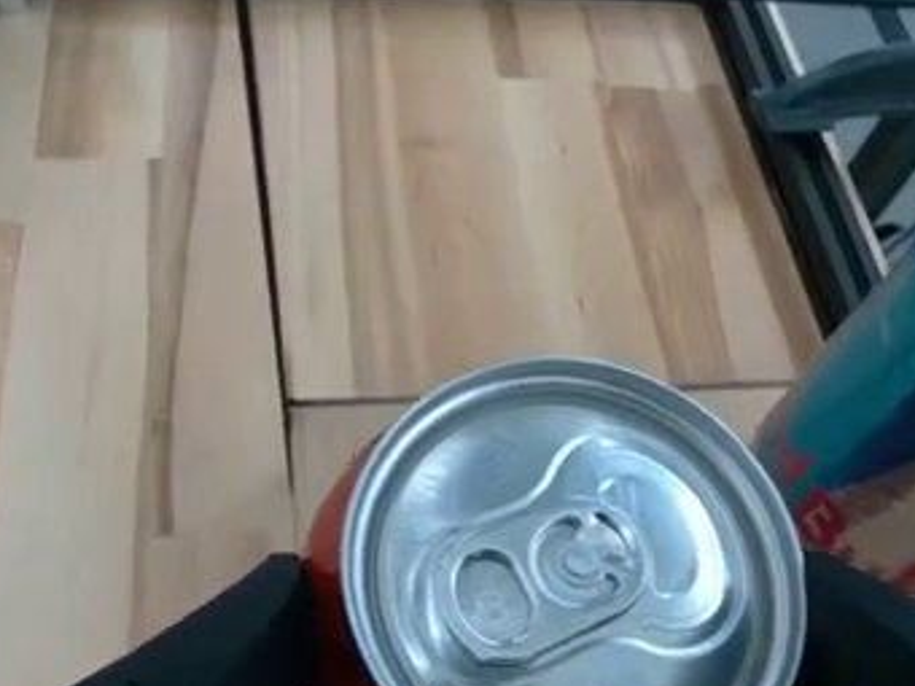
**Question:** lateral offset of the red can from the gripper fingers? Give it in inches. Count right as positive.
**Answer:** -0.1

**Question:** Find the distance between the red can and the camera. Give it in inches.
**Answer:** 3.7

